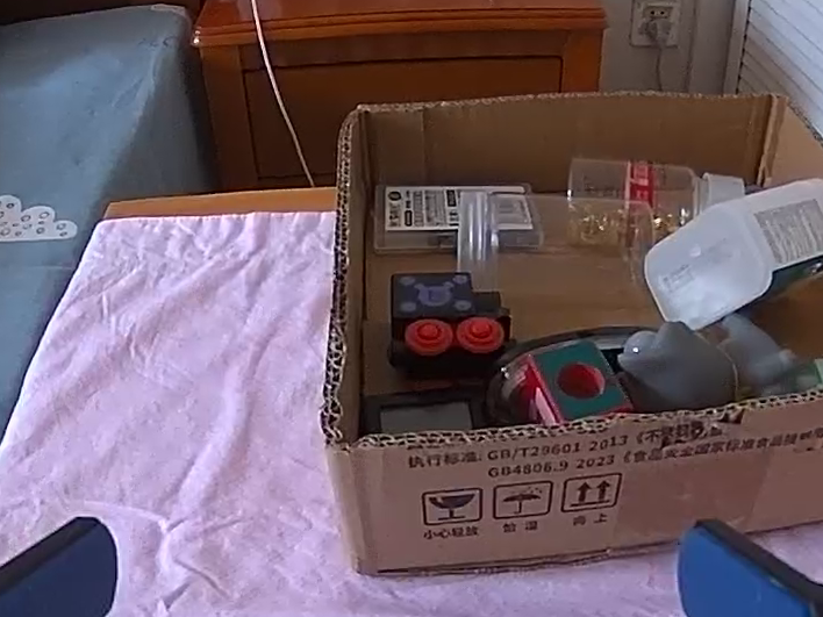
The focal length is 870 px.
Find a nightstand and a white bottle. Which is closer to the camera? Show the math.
Nightstand: at (409, 30), depth: about 94.5 cm
White bottle: at (752, 251), depth: about 32.6 cm
Depths: 32.6 < 94.5
Closer to the camera: white bottle
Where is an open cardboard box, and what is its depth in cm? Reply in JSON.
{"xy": [653, 507], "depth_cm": 29.9}
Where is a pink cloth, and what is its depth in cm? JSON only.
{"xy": [200, 379], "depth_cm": 41.0}
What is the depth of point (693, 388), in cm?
31.1
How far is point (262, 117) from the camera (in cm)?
100.9
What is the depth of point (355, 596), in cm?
31.5
